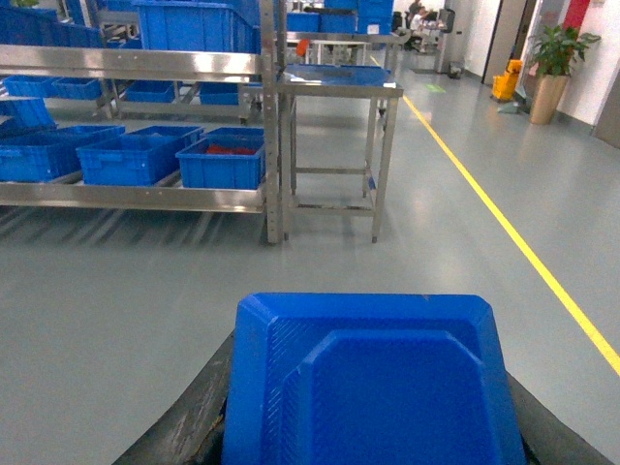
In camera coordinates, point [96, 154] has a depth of 1.642 m.
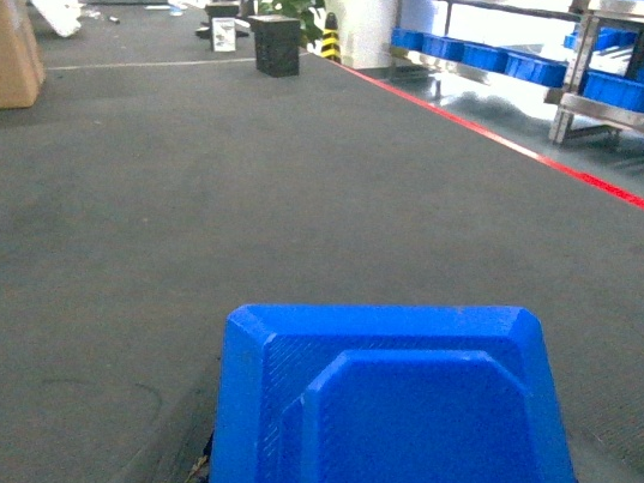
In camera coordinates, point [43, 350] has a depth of 0.388 m.
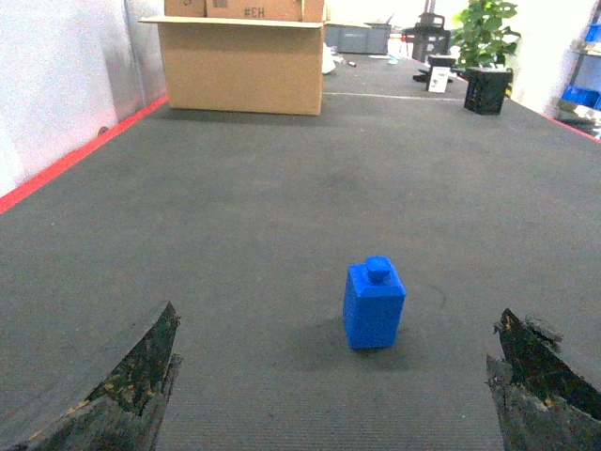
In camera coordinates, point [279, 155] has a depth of 0.840 m.
